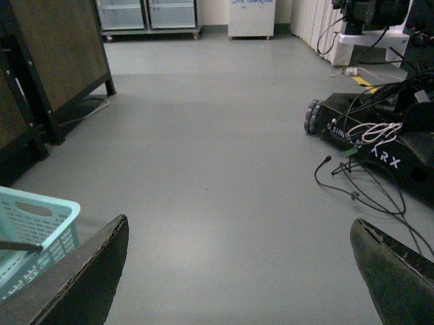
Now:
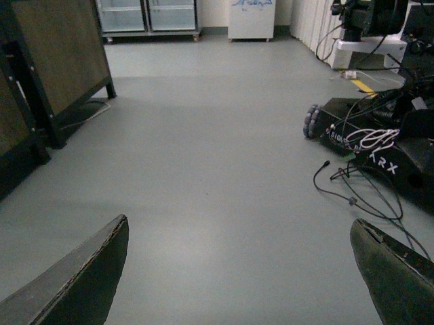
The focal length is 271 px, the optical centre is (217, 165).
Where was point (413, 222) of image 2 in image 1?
[417, 217]
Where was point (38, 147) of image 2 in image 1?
[37, 143]
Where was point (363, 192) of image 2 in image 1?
[365, 187]
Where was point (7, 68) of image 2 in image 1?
[4, 62]
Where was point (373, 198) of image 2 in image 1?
[375, 193]
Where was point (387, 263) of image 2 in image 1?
on the gripper
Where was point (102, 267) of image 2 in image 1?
on the gripper
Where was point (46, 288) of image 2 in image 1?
on the gripper
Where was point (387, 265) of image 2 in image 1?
on the gripper
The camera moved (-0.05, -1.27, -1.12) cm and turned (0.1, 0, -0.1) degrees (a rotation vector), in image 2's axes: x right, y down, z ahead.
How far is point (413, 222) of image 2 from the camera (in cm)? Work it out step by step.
In image 1: (417, 217)
Lens distortion: small
Corrected for the turn = (417, 217) rotated by (-0.1, 0, 0.1) degrees = (417, 218)
Shift in x = 417 - 413 = 4 px, too small to triangulate
Estimated depth ≈ 77.8 cm
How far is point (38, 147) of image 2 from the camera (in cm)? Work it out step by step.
In image 1: (37, 143)
Lens distortion: small
Corrected for the turn = (37, 143) rotated by (-0.1, 0, 0.1) degrees = (37, 143)
Shift in y = 143 - 147 = -4 px, too small to triangulate
Estimated depth ≈ 109.6 cm
